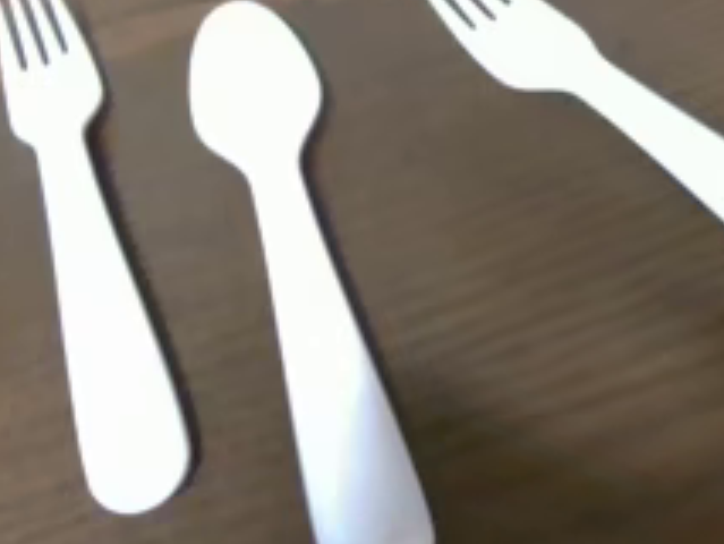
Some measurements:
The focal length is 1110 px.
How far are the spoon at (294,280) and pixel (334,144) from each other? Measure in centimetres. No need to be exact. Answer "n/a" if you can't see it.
4 centimetres.
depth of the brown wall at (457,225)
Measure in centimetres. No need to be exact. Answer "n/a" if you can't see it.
n/a
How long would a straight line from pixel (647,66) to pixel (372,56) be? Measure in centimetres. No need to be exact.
7 centimetres.
